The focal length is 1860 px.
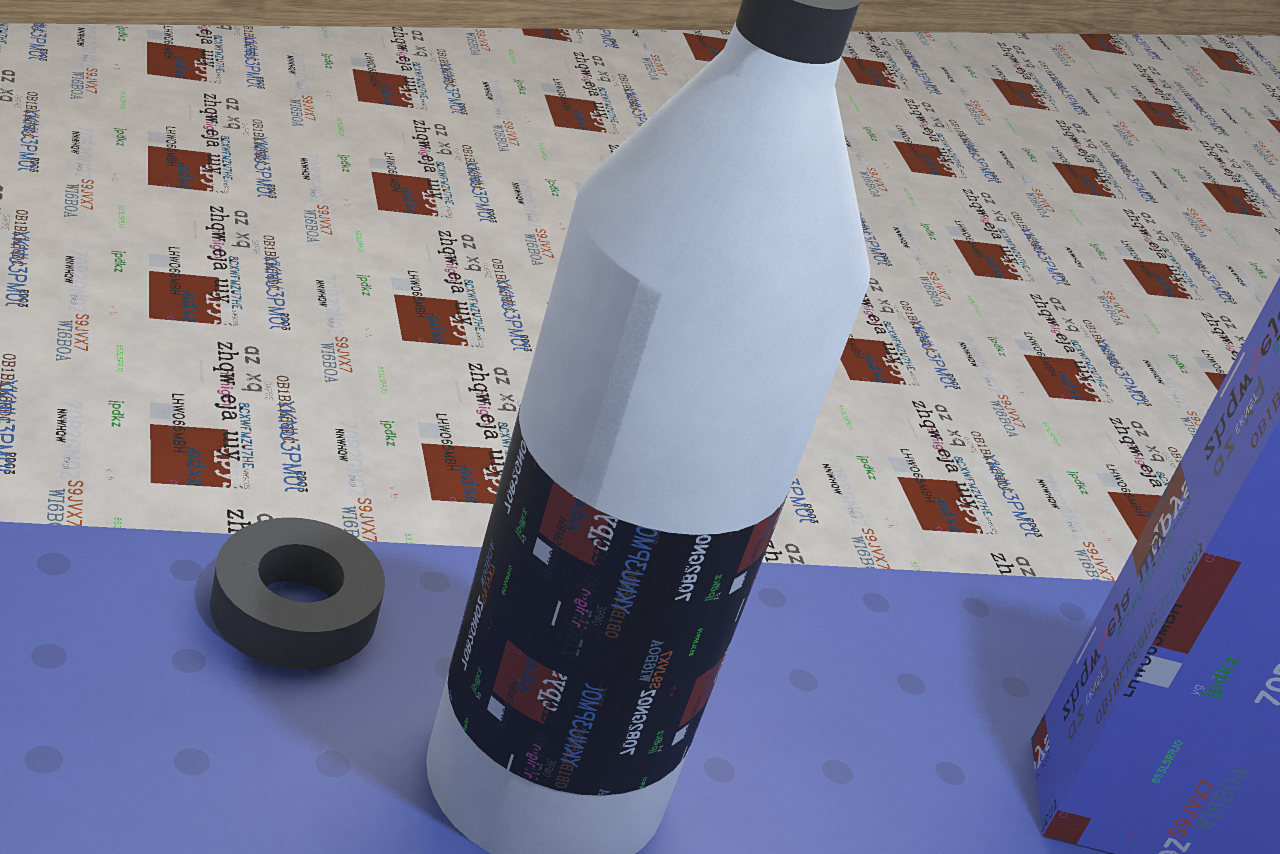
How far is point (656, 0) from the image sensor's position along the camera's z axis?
11.164 ft

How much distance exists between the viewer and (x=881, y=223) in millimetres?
3057

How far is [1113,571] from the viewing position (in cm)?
243.9

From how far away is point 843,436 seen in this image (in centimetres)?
253.1

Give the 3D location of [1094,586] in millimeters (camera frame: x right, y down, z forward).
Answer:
(207, 73, 848)

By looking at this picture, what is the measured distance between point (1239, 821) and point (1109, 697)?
7.5 cm

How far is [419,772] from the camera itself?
657 mm

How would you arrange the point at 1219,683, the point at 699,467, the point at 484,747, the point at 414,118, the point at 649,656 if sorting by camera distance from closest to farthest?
the point at 699,467 < the point at 649,656 < the point at 484,747 < the point at 1219,683 < the point at 414,118

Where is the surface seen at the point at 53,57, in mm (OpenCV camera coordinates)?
(-882, -556, 2803)

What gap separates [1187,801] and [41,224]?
205.6 cm

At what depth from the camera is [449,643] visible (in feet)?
2.337

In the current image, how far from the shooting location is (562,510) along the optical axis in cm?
55.5

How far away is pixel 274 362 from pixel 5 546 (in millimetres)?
1665

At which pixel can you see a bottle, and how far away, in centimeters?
(655,444), 52.9 centimeters

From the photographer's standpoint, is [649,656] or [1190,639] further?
[1190,639]

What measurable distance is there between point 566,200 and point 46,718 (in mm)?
2265

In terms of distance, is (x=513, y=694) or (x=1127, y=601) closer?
(x=513, y=694)

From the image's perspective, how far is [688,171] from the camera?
1.646 ft
